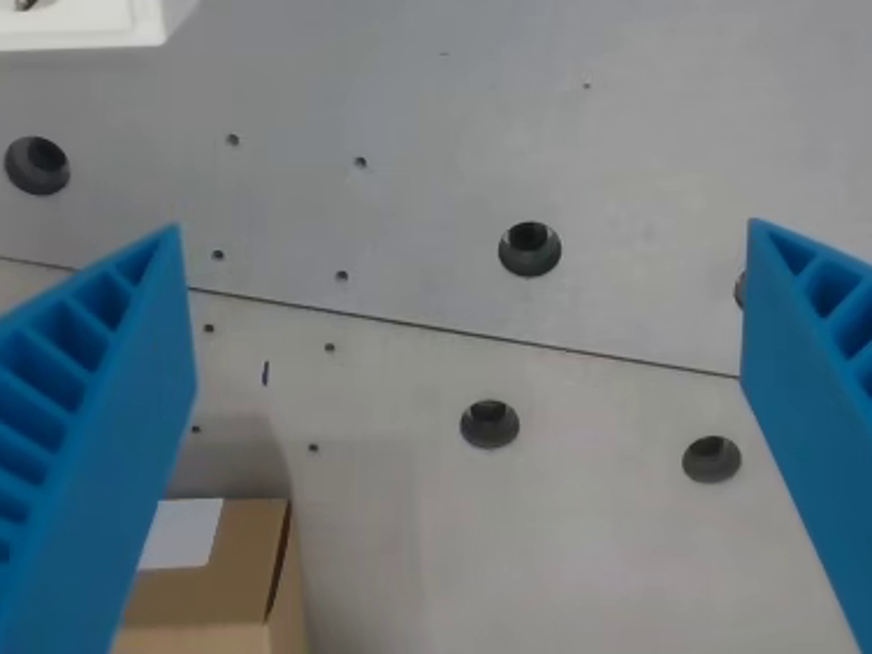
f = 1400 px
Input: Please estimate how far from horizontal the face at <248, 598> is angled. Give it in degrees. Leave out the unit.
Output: 89
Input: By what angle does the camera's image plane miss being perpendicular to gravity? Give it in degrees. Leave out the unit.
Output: 29
